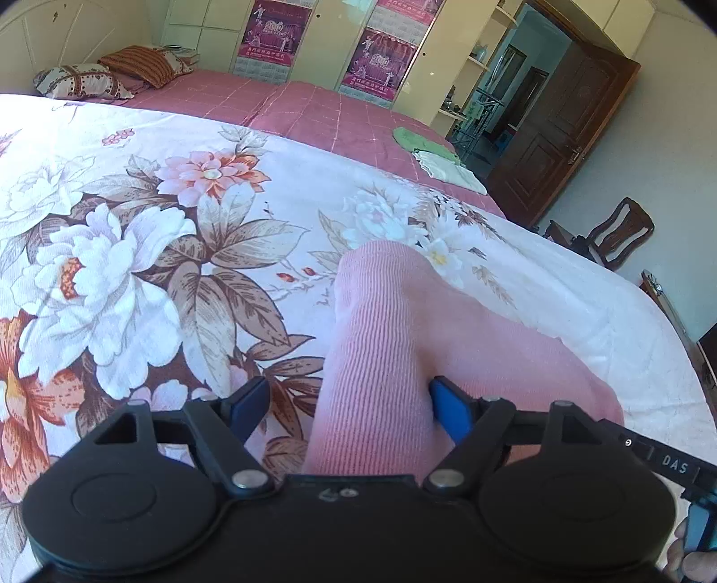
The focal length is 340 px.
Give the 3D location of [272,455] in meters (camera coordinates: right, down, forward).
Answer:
(-0.035, 0.067, 0.135)

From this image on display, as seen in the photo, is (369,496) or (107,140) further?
(107,140)

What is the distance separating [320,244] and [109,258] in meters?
0.144

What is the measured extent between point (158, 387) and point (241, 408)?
0.058 meters

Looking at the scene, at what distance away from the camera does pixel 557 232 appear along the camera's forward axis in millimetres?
1919

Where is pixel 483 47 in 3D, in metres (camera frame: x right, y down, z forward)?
(1.046, -2.013, 1.879)

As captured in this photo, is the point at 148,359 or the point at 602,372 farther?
the point at 602,372

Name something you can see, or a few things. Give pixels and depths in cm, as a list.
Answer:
- pink bedspread (314, 112): 116.0 cm
- ribbed pink garment (381, 341): 12.6 cm
- floral quilt (135, 233): 17.9 cm

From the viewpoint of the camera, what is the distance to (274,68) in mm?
1785

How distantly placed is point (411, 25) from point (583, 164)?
1791mm

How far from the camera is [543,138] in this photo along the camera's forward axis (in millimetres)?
2445

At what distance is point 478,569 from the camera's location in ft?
0.121

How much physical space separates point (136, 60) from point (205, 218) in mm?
1509

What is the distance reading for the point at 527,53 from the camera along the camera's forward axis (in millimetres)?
3392

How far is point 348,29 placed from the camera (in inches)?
63.72

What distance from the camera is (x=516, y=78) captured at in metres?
3.662

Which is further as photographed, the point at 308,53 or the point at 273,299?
the point at 308,53

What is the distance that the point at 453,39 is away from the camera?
1665mm
